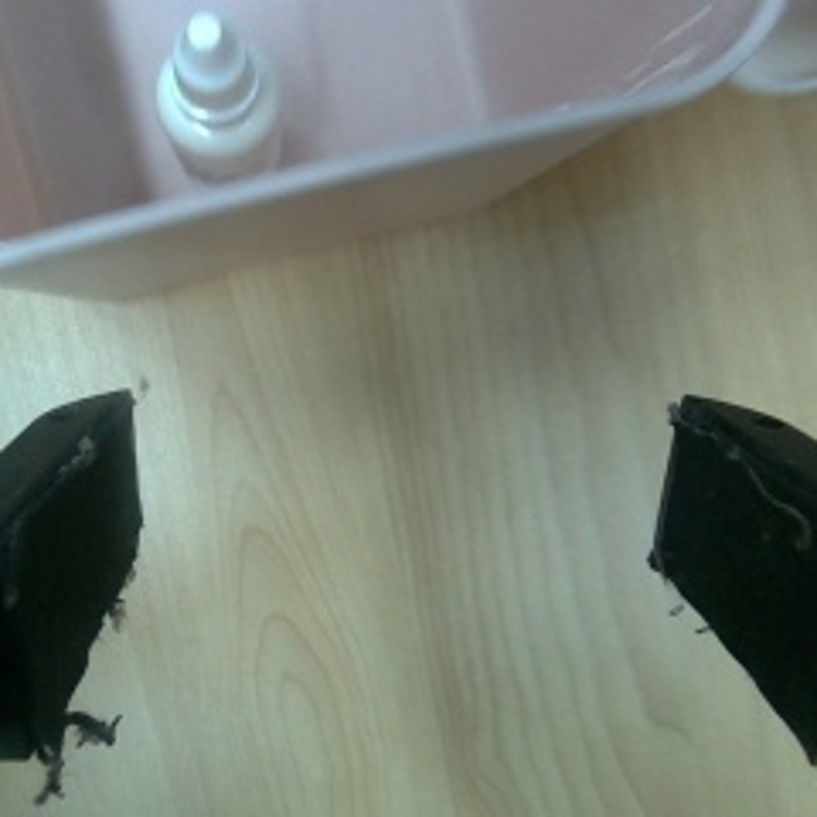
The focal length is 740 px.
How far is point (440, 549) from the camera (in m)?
0.243
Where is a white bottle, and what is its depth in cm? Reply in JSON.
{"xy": [219, 97], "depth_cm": 16.3}
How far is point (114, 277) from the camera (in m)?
0.162
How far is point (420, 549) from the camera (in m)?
0.243
